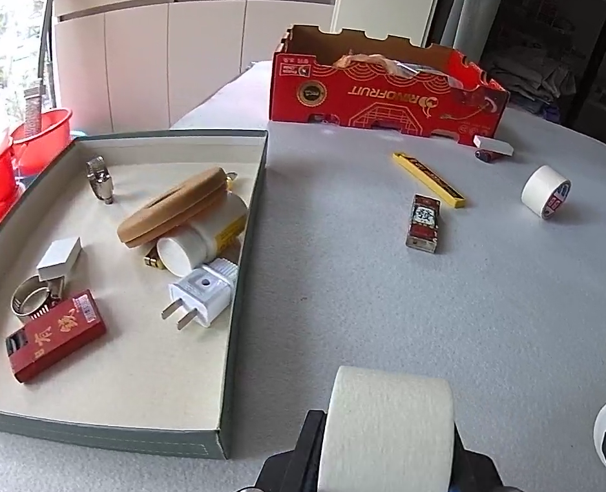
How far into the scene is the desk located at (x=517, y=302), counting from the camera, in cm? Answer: It's roughly 27 cm from the lens.
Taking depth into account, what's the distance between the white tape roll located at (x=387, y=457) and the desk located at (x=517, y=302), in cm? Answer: It's about 24 cm.
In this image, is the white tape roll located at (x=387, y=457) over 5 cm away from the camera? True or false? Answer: True.
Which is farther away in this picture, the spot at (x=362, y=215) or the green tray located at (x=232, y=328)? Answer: Looks like the spot at (x=362, y=215).
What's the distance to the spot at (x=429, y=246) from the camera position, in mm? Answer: About 300 mm.
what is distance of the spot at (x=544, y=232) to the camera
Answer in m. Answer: The spot at (x=544, y=232) sits about 0.35 m away.
